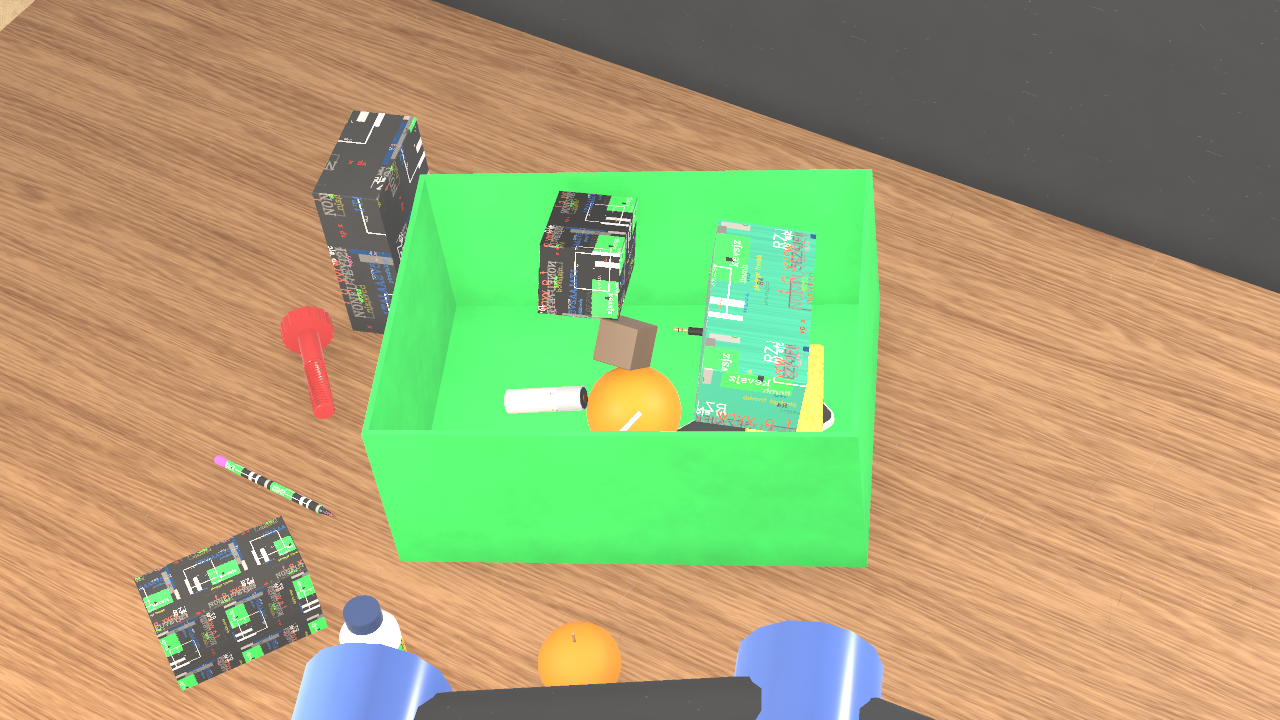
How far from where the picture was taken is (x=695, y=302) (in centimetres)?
224.6

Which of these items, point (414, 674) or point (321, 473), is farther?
point (321, 473)

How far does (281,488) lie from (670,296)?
396mm

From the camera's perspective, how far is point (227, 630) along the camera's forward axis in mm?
2001

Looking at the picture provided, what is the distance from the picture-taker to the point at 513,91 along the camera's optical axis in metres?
2.478

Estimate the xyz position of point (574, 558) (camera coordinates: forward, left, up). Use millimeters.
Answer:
(2064, 55, -168)

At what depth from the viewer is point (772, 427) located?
202.7 cm

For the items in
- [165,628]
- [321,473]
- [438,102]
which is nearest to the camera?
[165,628]

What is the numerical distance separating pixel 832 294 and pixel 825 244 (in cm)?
6.5

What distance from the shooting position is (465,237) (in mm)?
2211

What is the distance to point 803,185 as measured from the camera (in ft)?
6.951

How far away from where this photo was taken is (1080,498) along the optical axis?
80.89 inches

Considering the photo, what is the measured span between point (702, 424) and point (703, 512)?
158 mm

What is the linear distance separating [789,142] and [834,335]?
263 mm

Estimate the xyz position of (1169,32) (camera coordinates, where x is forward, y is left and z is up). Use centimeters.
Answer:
(204.2, -44.4, 27.4)

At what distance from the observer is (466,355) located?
2.239m

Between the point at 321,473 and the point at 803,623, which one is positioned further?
the point at 321,473
